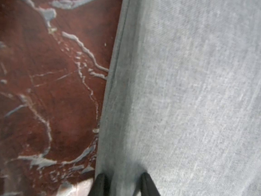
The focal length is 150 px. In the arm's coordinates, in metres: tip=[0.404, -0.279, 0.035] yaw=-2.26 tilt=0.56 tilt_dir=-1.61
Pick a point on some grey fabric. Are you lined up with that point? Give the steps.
Grey fabric: at (212, 74)
Where the gripper would land: (114, 167)
Offset right in the image ≈ 0.039 m
Offset up in the image ≈ 0.061 m
Image right, in the arm's axes = (cos(yaw), sin(yaw)) = (cos(-2.26), sin(-2.26)) = (-0.636, -0.772)
Image up, in the arm's axes = (-sin(yaw), cos(yaw)) = (0.772, -0.636)
Move = offset right · image right + offset up · image up = 0.039 · (-0.636, -0.772) + 0.061 · (0.772, -0.636) = (0.022, -0.069) m
Goal = tip + move = (0.404, -0.279) + (0.022, -0.069) = (0.426, -0.348) m
Distance to move = √(0.022² + (-0.069)²) = 0.072 m
Lined up (within 0.02 m)? 0.072 ≥ 0.02, so no
